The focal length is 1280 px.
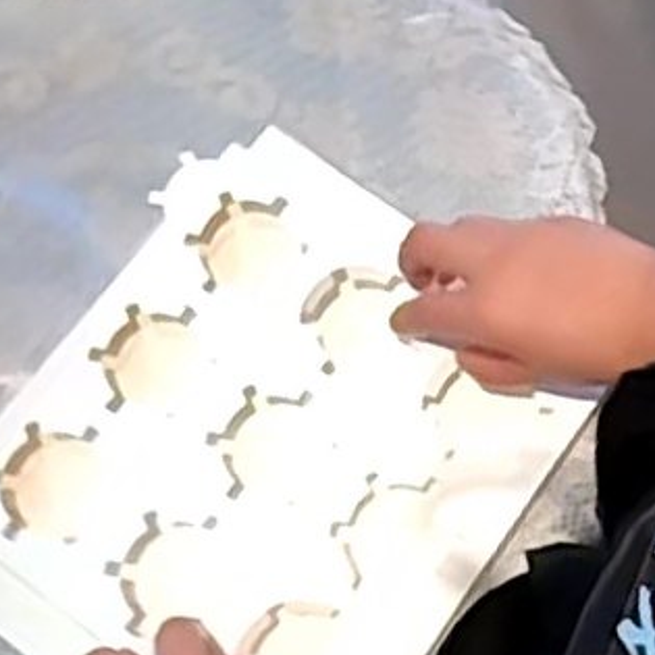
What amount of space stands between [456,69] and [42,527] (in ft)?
1.113

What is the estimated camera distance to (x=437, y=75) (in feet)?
2.418

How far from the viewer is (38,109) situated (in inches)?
29.44

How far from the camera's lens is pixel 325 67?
0.738m

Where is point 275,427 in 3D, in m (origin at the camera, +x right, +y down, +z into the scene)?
(-0.026, 0.051, 0.663)

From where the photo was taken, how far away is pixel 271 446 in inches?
26.01

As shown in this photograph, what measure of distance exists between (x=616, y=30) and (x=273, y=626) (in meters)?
1.158

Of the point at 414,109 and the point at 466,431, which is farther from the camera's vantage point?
the point at 414,109

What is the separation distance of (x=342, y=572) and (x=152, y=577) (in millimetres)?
95

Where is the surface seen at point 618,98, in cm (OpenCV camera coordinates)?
(36.4, -28.6, 156.6)

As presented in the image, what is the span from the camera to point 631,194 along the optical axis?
1.543 metres

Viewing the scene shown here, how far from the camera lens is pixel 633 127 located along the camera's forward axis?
1.562 meters

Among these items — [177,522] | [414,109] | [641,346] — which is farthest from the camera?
[414,109]

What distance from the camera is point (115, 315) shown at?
0.676 meters

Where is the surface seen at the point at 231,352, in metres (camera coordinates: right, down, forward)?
(-0.049, 0.013, 0.674)

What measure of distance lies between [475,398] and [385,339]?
0.182 ft

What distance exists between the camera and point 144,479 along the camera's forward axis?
65.0cm

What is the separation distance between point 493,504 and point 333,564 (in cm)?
8.4

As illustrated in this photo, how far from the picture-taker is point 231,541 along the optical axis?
2.128 feet

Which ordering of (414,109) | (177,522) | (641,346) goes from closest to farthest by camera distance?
(641,346) → (177,522) → (414,109)

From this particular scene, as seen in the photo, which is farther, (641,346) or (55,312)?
(55,312)

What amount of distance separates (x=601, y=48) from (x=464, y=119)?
3.005 ft

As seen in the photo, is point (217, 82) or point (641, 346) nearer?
point (641, 346)
